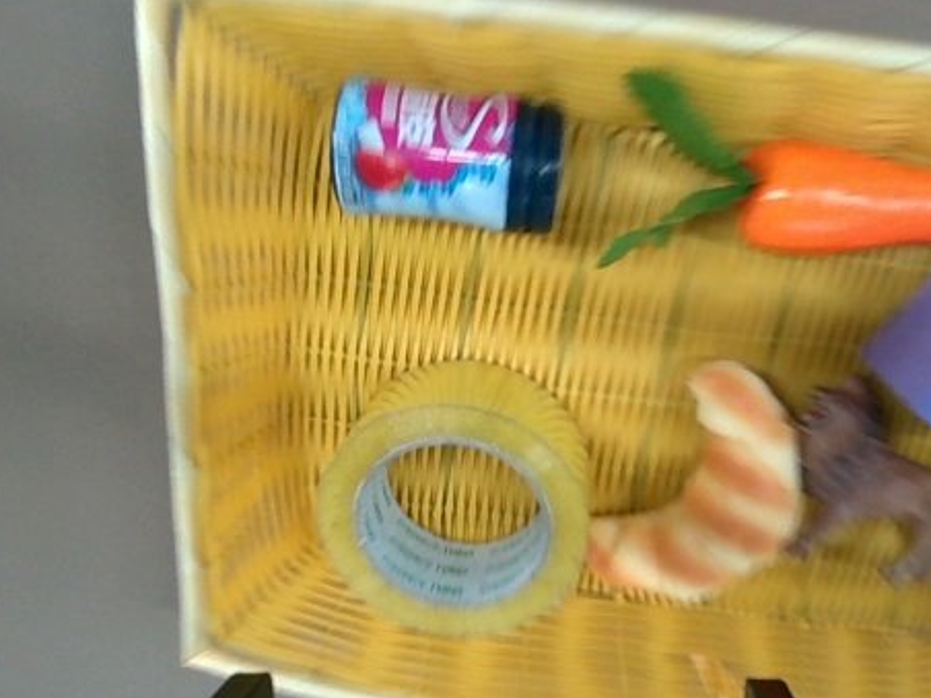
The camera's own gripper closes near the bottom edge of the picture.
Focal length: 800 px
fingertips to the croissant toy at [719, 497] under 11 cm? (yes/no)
No.
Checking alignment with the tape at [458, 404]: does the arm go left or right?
Left.
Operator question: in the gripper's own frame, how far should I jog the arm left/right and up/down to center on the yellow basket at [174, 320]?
Left: 13.1 cm, up: 7.6 cm.
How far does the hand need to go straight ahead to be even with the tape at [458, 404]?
14.7 cm.
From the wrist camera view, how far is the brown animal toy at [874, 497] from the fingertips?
22.0 cm.
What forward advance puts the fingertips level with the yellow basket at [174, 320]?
13.4 cm.
